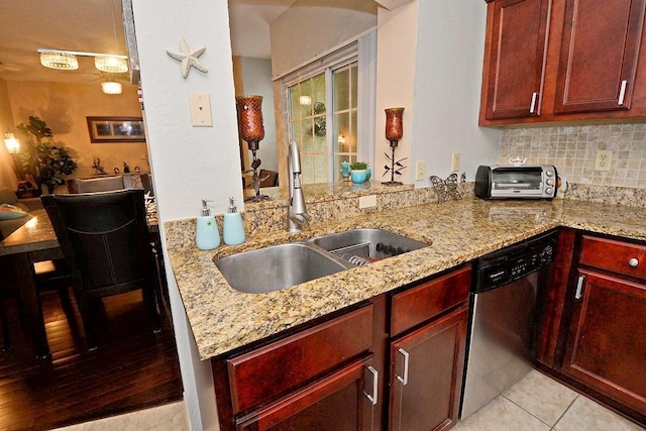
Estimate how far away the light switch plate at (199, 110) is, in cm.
107.1
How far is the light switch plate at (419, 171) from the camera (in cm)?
176.6
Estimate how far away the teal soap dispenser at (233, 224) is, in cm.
113.0
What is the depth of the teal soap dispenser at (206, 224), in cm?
109.0
